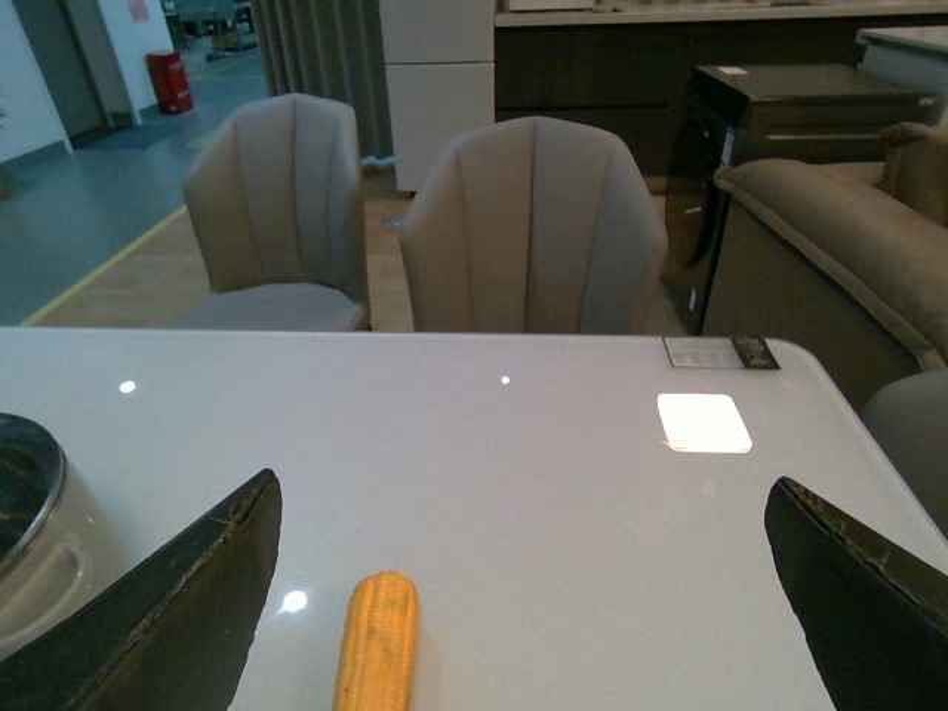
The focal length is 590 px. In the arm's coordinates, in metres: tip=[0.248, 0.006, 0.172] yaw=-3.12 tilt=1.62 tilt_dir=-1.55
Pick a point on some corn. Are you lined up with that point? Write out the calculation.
Corn: pixel (376, 648)
Going straight down, the gripper lands: below the image
Offset right in the image ≈ -0.080 m
Offset up in the image ≈ 0.175 m
Image right, in the arm's axes = (cos(yaw), sin(yaw)) = (cos(-3.12), sin(-3.12)) = (-1.000, -0.022)
Image up, in the arm's axes = (-sin(yaw), cos(yaw)) = (0.022, -1.000)
Move = offset right × image right + offset up × image up = -0.080 × (-1.000, -0.022) + 0.175 × (0.022, -1.000) = (0.084, -0.173) m
Goal = tip + move = (0.248, 0.006) + (0.084, -0.173) = (0.332, -0.167) m
Length of the move = √(0.084² + (-0.173)²) = 0.192 m
Lined up (within 0.02 m)? 0.192 ≥ 0.02, so no
